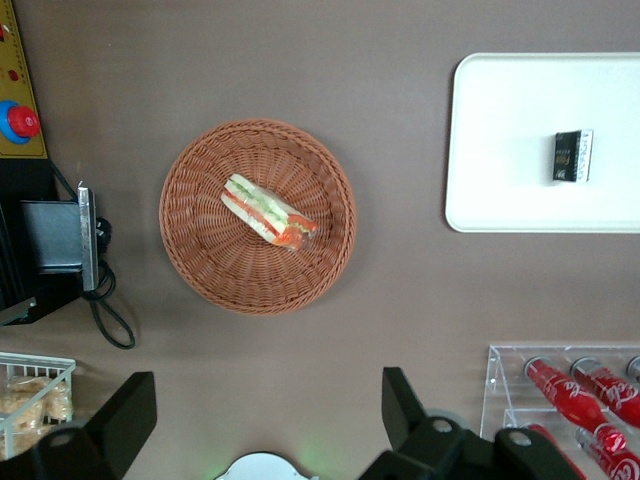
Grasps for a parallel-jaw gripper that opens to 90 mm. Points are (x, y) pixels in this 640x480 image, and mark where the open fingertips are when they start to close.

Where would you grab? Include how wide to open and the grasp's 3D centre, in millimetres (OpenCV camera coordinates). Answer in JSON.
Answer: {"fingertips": [[550, 161], [592, 152]], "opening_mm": 63, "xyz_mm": [370, -132, 574]}

